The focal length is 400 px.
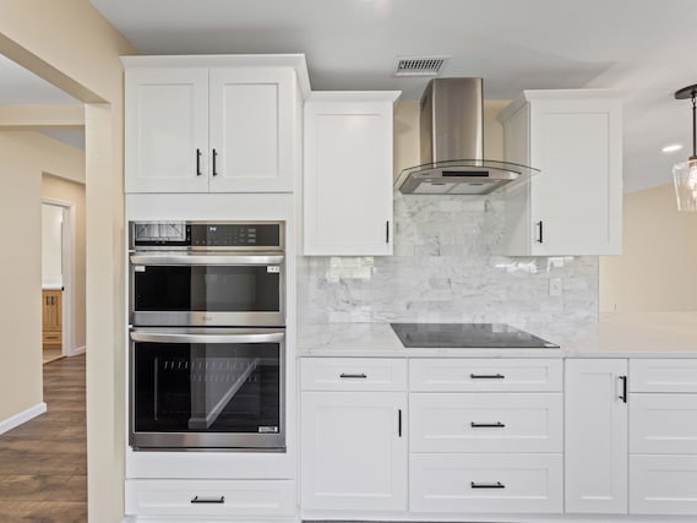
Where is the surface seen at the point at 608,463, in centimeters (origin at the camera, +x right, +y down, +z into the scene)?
(126, 98, 196)

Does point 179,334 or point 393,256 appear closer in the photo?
point 179,334

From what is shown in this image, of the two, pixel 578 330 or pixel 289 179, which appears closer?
pixel 289 179

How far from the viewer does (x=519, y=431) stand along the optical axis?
197 centimetres

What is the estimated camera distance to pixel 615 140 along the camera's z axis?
2.30 meters

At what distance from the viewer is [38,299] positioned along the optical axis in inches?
137

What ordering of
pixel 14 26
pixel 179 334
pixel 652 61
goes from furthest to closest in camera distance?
pixel 652 61
pixel 179 334
pixel 14 26

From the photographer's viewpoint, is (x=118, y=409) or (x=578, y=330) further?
(x=578, y=330)

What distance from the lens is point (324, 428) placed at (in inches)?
78.4

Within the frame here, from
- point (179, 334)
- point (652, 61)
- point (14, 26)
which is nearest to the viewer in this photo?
point (14, 26)

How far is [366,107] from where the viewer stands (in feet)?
7.66

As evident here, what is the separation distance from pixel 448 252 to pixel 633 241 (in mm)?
5565

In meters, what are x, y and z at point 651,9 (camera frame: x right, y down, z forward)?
(1.34, -1.12, 1.78)

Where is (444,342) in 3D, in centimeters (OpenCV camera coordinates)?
(51, 43, 212)

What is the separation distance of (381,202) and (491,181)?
615 millimetres

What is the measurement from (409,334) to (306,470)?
0.90 m

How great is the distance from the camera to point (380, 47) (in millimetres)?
2084

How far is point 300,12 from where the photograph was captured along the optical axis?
5.95 ft

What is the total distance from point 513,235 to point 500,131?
743 millimetres

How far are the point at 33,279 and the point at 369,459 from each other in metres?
3.25

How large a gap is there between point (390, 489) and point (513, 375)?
832 millimetres

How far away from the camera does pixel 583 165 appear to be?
2.31m

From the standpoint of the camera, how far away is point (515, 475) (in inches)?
77.8
